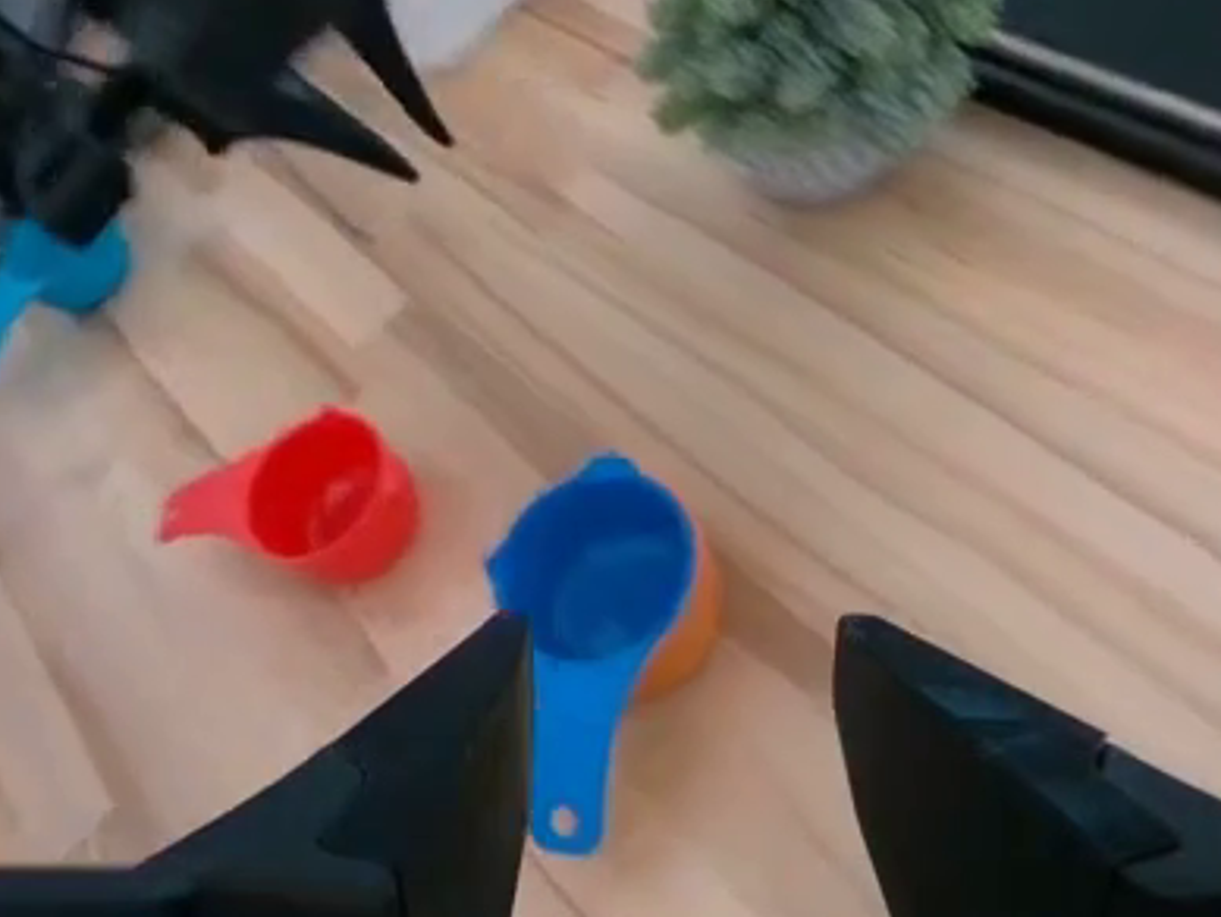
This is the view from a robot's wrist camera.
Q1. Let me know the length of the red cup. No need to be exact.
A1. about 10 cm

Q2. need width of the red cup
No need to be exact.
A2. about 7 cm

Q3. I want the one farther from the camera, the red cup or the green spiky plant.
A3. the red cup

